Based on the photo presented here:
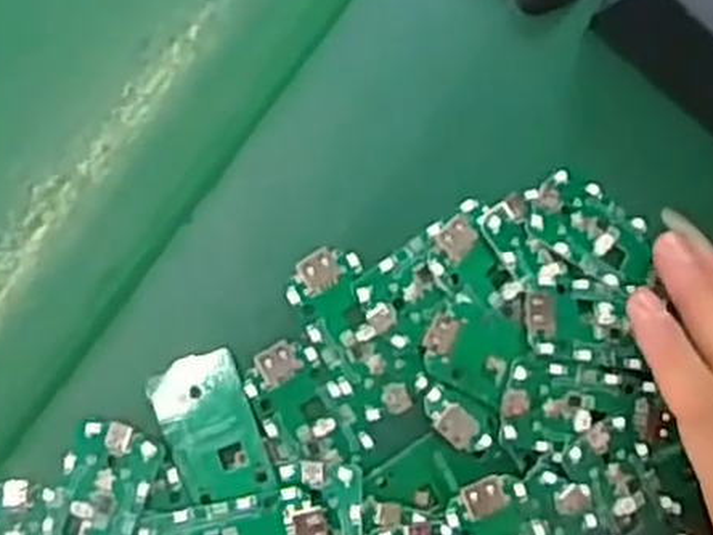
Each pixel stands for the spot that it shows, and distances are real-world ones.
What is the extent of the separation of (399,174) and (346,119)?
0.029 metres

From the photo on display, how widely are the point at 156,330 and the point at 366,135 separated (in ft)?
0.343

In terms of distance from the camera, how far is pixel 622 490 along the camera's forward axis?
14.39 inches

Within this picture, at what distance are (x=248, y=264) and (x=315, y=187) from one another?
38 millimetres

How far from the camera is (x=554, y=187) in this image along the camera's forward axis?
0.381 m

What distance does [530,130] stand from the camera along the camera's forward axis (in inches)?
15.07

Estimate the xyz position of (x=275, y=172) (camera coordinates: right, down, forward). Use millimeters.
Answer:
(-29, -34, 376)

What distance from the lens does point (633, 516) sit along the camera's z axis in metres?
0.367

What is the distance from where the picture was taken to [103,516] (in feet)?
1.136

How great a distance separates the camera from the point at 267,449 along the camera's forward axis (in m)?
0.357

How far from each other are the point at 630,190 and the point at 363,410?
0.130m

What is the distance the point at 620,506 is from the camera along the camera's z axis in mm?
364

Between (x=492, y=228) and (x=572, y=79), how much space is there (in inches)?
2.64

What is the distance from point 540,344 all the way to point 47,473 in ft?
0.581

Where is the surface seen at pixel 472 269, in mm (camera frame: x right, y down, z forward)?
(42, 1, 368)

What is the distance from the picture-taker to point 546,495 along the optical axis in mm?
353

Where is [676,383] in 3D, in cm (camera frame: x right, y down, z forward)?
(11.1, 4.0, 35.1)

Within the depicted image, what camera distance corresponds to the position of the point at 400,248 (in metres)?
0.371
